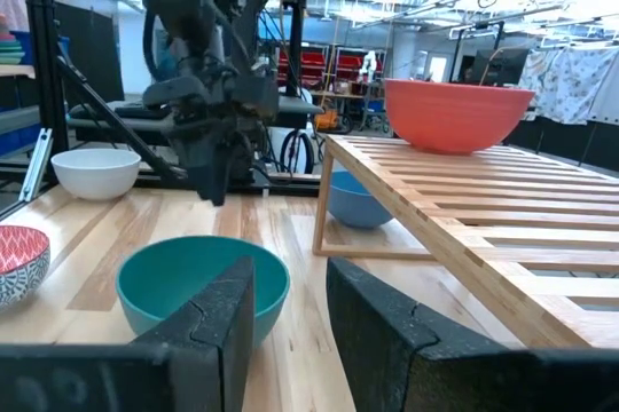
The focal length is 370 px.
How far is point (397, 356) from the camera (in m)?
0.06
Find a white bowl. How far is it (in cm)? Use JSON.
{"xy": [95, 171], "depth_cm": 61.5}
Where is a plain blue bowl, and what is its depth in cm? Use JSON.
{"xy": [174, 267], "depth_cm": 37.5}
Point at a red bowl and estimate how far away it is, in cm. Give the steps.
Position in the image: (454, 119)
Edges: (387, 113), (517, 124)
Size in pixels = √((517 - 387)² + (124 - 113)²) = 130 px
True size ≈ 12.3 cm
Depth = focal length × true size / size in pixels = 370 × 12.3 / 130 = 35.0 cm
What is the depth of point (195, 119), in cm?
37.1
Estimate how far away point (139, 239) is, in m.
0.54
